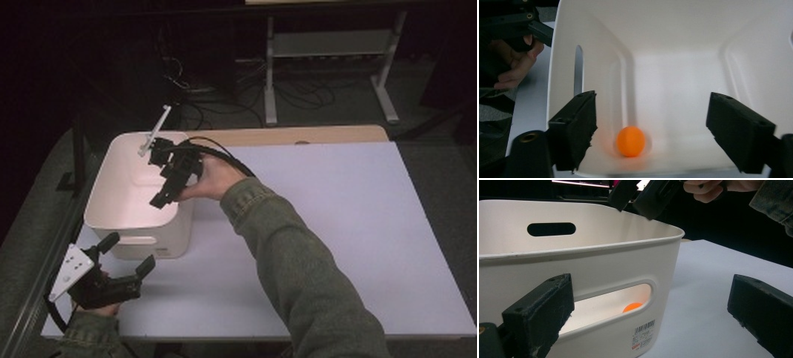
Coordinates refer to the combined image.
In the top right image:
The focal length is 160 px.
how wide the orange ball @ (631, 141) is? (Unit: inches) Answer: 1.8 in
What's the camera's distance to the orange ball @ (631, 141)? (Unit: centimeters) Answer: 22.3 cm
